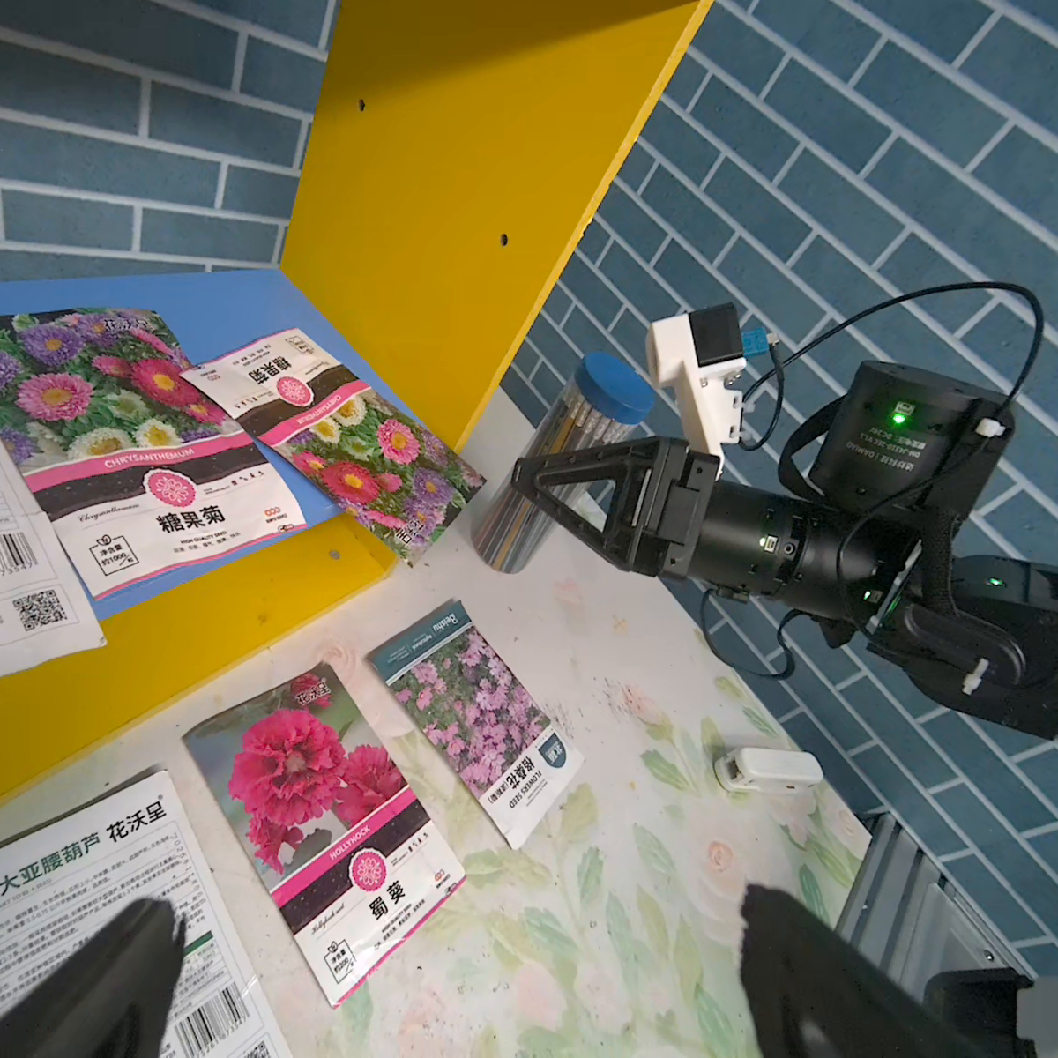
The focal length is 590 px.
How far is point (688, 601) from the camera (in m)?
0.75
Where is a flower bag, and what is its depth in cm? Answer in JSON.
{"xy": [384, 468], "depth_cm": 36.1}
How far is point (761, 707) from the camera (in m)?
0.67
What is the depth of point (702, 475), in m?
0.29
